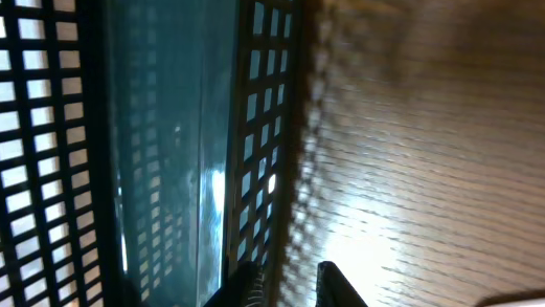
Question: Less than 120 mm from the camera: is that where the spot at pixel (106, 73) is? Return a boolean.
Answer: False

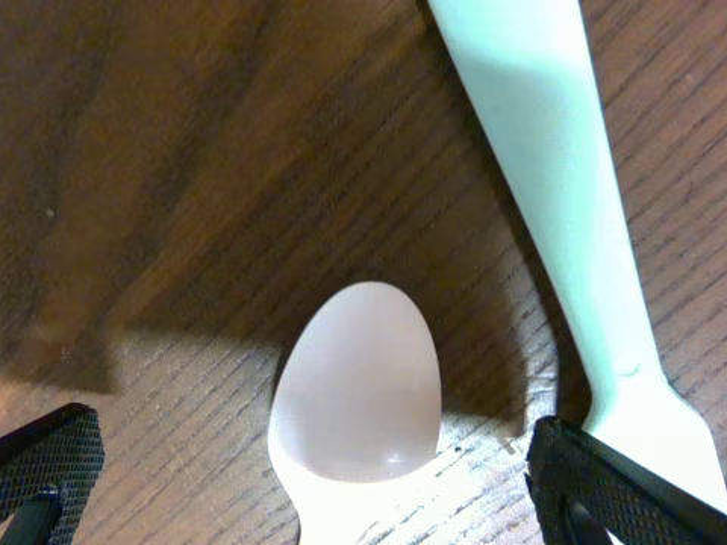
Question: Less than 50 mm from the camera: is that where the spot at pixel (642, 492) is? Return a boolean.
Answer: False

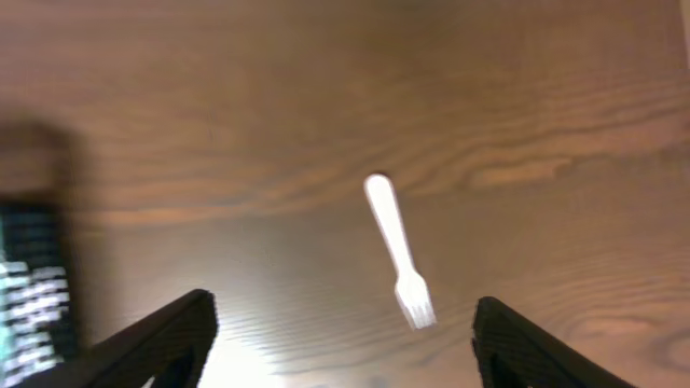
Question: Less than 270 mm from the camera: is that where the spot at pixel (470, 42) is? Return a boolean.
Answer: False

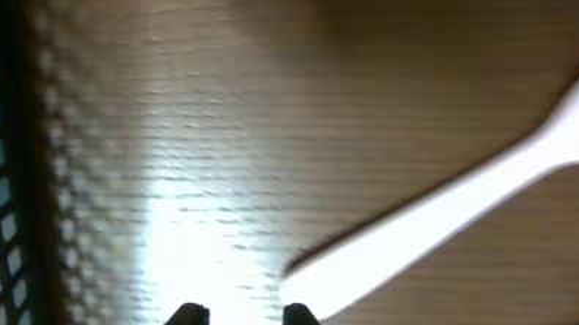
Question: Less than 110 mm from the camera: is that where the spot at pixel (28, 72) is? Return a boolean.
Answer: False

